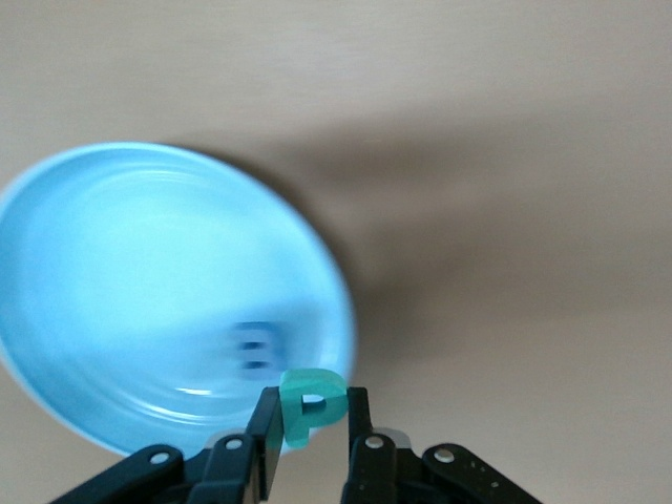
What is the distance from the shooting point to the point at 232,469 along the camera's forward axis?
0.333 feet

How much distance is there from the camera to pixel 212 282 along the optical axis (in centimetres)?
22.6

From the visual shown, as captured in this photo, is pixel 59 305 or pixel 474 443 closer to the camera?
pixel 59 305

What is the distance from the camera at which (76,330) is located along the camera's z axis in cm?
23.9

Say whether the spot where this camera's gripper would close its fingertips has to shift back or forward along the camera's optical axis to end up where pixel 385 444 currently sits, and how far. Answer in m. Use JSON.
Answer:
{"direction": "back", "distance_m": 0.048}

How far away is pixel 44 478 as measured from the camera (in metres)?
0.296

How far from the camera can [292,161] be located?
0.667 feet

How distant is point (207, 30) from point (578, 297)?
23.2 cm

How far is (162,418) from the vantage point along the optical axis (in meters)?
0.258

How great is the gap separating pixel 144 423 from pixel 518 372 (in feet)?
0.767

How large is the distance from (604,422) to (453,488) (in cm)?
21.0

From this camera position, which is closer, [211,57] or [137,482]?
[137,482]

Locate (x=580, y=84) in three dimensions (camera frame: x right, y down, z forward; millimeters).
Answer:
(110, -78, 184)

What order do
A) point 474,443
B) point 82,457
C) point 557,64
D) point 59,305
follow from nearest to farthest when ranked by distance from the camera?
point 557,64
point 59,305
point 474,443
point 82,457

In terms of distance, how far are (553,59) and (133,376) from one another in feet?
0.940

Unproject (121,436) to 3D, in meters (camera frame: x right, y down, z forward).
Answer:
(-0.136, 0.112, 0.251)

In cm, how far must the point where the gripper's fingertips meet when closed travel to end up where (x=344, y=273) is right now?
8.1

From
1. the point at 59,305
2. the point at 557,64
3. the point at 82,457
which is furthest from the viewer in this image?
the point at 82,457

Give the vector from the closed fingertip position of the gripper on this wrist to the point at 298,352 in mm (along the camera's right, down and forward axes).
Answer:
(-13, -7, 71)

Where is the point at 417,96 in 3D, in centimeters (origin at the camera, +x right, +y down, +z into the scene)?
(3.6, -7.5, 18.9)

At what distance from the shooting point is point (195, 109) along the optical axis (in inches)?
7.75

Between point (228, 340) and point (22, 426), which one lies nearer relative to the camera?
point (228, 340)

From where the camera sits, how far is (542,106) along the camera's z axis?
18.8cm

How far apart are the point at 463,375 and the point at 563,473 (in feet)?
0.347

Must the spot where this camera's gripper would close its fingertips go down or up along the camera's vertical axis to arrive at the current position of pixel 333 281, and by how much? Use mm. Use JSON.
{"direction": "up", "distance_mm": 50}

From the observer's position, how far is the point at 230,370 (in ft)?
0.807

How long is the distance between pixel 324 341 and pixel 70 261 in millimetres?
148
